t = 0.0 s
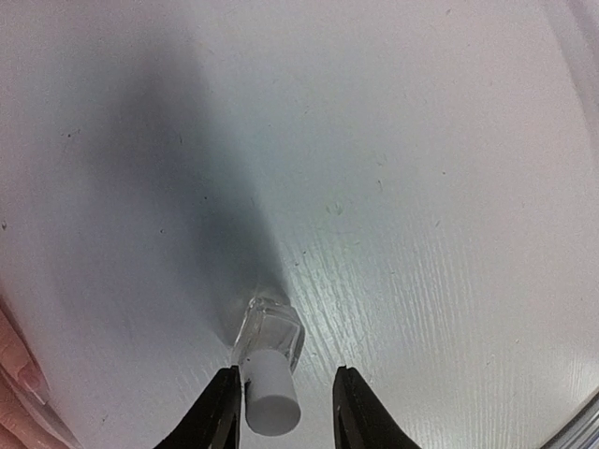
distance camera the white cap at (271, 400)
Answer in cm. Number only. 7.7
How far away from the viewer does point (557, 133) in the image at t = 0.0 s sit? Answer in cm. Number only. 16.3
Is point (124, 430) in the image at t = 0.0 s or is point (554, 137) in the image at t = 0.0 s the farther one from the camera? point (554, 137) in the image at t = 0.0 s
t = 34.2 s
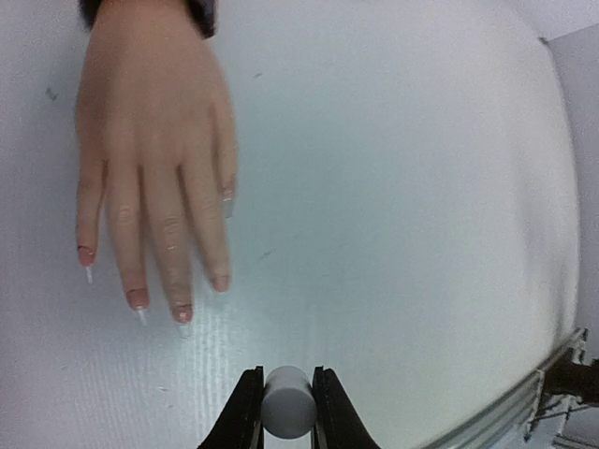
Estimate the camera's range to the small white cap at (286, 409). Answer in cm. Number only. 6.9
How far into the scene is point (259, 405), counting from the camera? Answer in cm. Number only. 7.2
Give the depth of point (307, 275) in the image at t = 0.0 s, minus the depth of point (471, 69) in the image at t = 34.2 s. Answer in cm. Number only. -18.6
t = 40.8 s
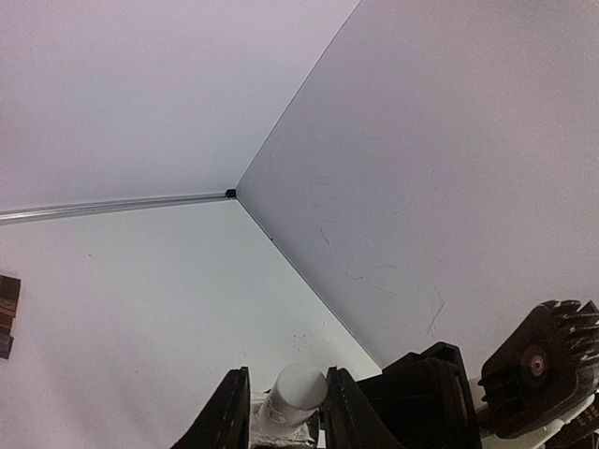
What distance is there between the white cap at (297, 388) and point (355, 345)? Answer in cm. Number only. 69.2
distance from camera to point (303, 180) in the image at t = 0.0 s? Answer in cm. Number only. 14.0
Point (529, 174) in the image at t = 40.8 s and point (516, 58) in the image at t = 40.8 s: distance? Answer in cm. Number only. 24.3
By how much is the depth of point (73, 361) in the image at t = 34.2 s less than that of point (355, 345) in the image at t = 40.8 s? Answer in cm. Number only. 57.6
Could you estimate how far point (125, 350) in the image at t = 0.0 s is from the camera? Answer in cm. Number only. 13.2
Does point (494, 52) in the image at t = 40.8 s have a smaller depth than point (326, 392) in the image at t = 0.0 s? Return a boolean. False
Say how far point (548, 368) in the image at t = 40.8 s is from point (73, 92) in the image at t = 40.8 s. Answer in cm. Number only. 60.4
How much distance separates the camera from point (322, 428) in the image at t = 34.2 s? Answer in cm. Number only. 6.2
